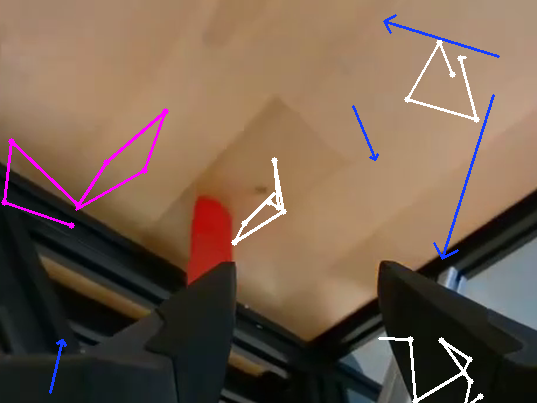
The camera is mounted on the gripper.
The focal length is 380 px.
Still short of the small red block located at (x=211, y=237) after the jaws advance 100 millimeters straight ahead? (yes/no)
no
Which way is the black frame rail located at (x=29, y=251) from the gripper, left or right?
left
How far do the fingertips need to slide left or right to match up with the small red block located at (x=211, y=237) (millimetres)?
left by 37 millimeters
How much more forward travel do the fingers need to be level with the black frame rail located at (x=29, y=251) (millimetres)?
50 millimeters
